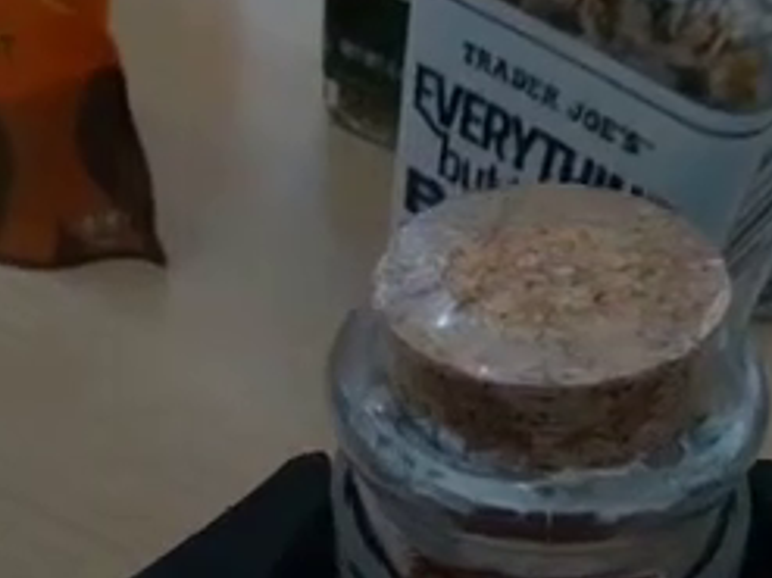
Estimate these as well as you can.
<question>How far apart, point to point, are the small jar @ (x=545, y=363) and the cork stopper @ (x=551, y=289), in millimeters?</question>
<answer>about 9 millimeters</answer>
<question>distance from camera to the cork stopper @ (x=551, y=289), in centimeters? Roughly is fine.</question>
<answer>about 8 centimeters</answer>
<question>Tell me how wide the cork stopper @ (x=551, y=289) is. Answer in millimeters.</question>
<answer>about 25 millimeters</answer>
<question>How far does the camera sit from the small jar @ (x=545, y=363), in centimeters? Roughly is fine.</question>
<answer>about 7 centimeters</answer>
